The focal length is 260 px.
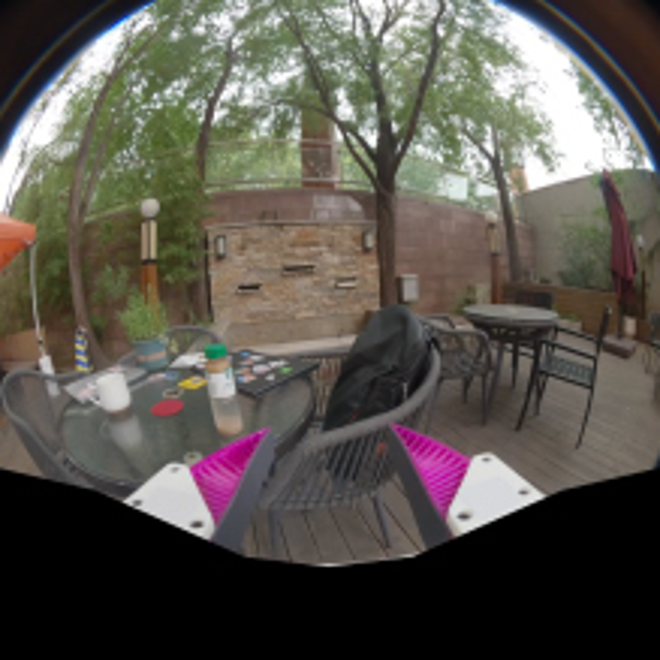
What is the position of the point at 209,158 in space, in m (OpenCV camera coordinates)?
(-1.821, -2.593, 3.036)

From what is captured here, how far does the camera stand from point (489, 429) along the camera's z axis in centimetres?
152.1

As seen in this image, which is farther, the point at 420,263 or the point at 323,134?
the point at 420,263

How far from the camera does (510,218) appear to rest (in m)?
4.498

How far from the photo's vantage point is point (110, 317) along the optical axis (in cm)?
285.4

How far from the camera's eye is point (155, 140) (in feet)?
7.346

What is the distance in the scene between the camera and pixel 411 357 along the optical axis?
24.13 inches

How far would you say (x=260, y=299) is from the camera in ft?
12.112

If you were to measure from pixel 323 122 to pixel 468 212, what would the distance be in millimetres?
3551

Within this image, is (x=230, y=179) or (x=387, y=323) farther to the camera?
(x=230, y=179)

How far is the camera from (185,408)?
1.798ft

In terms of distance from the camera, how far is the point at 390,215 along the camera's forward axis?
12.922ft

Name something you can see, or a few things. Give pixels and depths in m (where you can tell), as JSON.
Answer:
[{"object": "wooden deck", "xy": [595, 438]}, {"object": "glass patio table", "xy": [128, 414]}, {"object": "bottle", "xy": [221, 375], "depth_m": 0.434}, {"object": "tree trunk", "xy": [387, 218], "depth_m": 3.931}, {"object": "grey metal patio chair", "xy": [348, 468], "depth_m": 0.557}, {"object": "closed red umbrella", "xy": [619, 227]}]

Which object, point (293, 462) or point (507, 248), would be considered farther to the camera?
point (507, 248)

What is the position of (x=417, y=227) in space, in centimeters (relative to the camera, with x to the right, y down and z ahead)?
(162.6, -189.9, 445.8)

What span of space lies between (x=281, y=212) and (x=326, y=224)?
711 millimetres

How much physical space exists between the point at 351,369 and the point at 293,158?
12.805ft

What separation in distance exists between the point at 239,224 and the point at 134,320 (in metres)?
3.032
